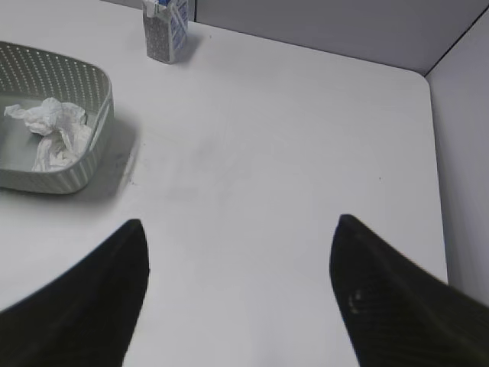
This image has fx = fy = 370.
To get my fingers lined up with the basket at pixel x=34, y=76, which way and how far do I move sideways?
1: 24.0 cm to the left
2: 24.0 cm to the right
1

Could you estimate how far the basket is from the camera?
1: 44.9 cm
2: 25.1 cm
1

